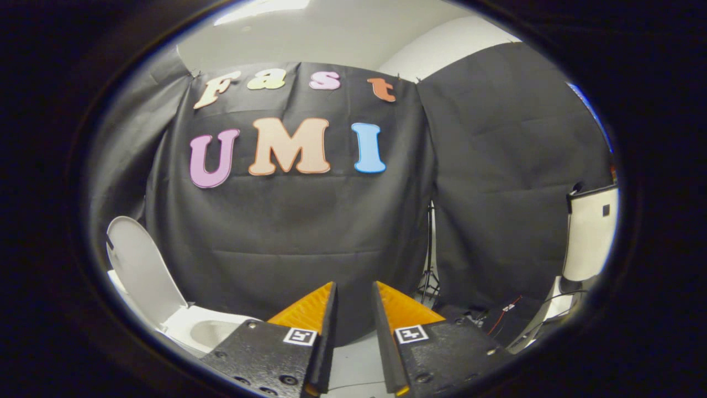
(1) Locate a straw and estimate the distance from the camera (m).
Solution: Not visible.
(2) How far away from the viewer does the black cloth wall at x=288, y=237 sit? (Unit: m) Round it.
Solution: 0.65 meters.
